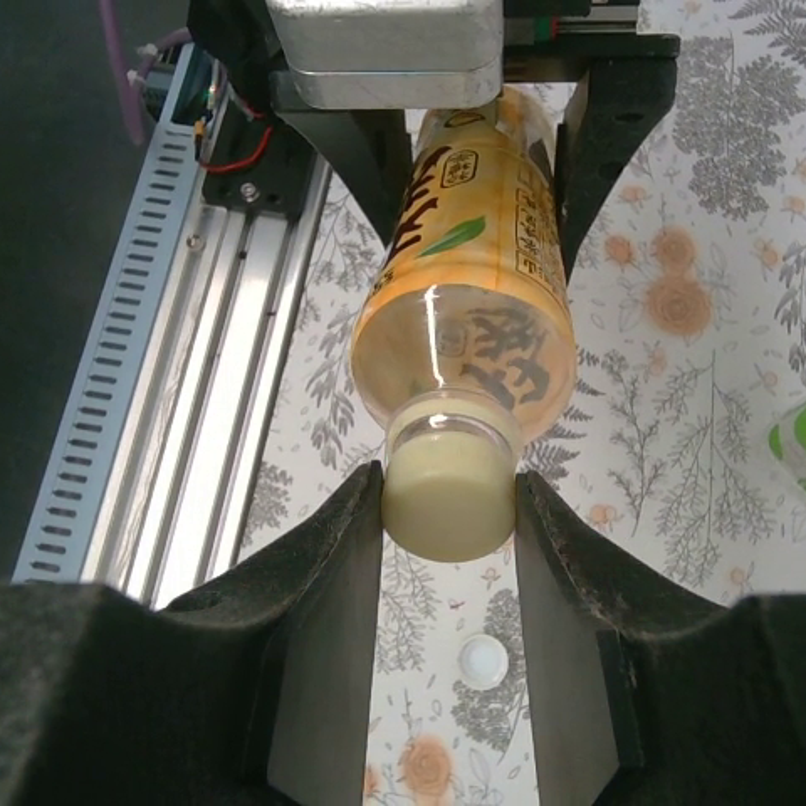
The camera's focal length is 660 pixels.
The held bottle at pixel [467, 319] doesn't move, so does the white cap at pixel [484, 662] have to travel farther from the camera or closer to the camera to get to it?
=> closer
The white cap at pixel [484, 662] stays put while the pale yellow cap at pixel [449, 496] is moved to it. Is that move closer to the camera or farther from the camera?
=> farther
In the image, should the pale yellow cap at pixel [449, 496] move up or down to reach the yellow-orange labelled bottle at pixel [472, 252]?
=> up
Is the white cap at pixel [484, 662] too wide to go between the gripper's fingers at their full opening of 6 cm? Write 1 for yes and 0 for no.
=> 0
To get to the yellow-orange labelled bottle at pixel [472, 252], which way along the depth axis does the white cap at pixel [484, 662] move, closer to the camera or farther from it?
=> closer
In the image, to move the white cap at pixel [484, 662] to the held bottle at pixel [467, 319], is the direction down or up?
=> up
